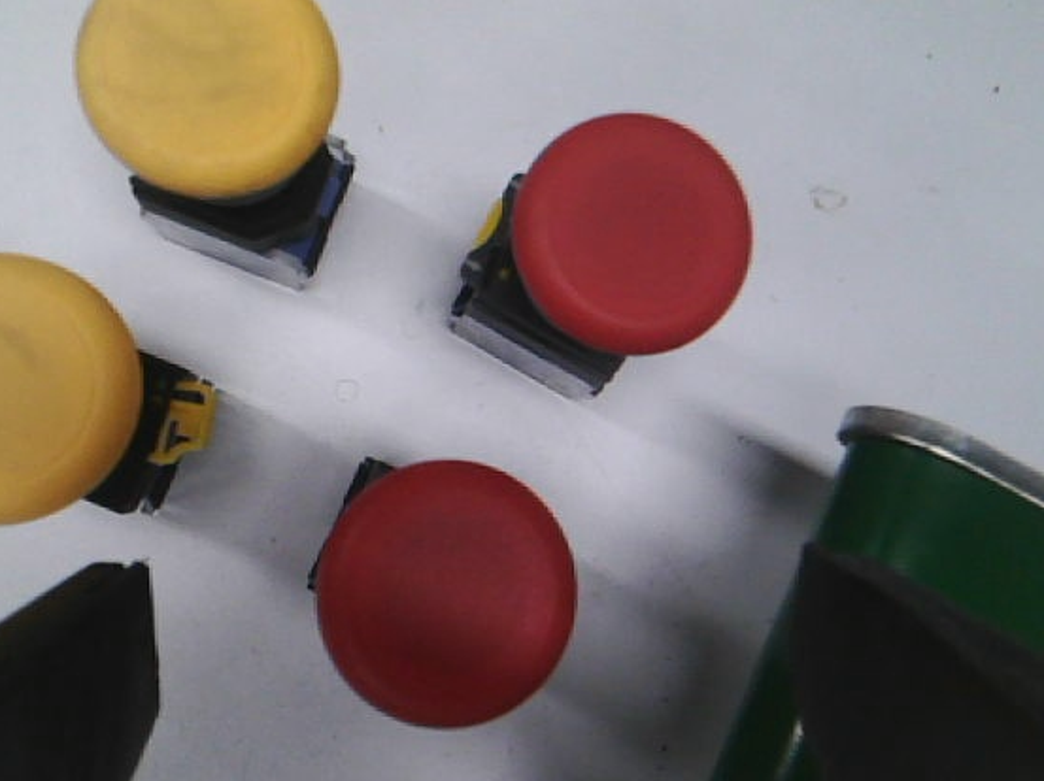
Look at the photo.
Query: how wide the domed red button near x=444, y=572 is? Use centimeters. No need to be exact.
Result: 4 centimeters or so.
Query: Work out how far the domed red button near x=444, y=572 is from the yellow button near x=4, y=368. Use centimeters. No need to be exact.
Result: It's about 7 centimeters.
